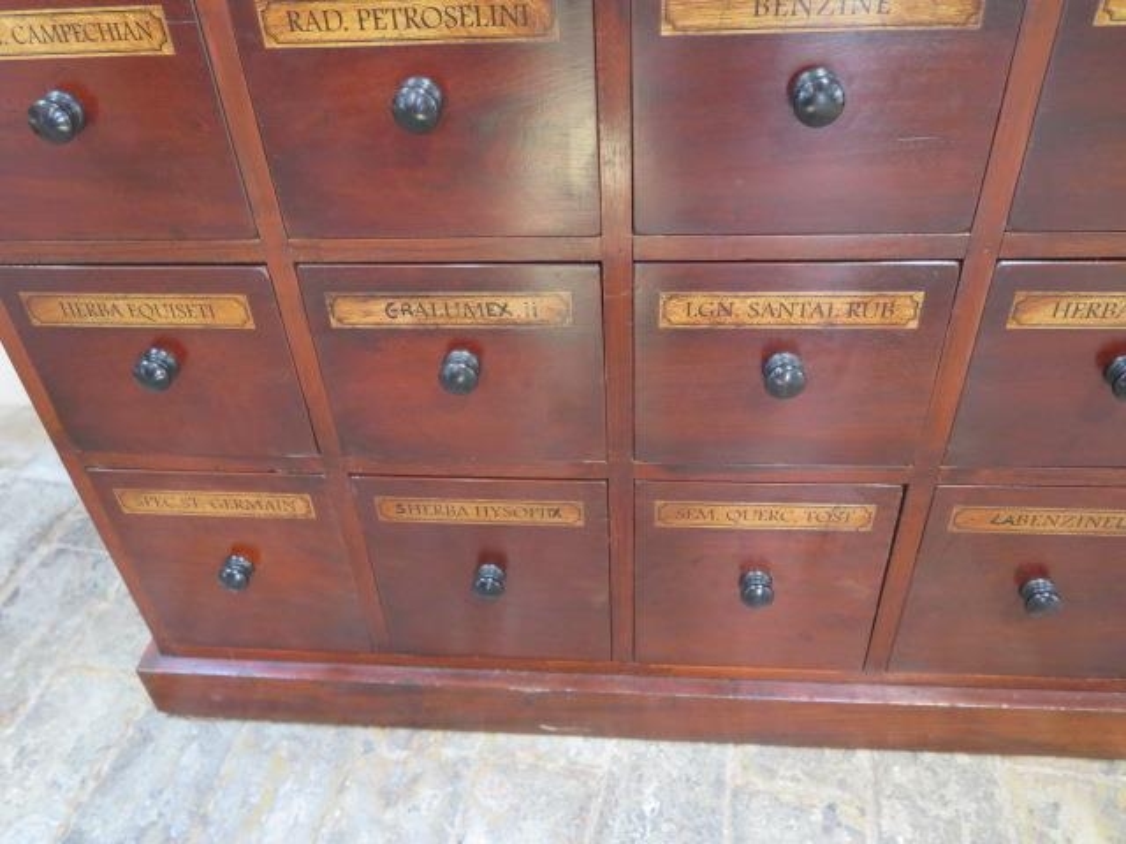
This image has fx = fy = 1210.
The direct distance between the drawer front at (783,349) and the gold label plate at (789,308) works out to 3 cm.
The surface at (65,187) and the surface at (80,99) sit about 6 cm from each other.
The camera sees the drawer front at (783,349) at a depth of 72 cm.
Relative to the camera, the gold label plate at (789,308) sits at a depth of 70 cm.
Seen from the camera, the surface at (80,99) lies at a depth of 66 cm.
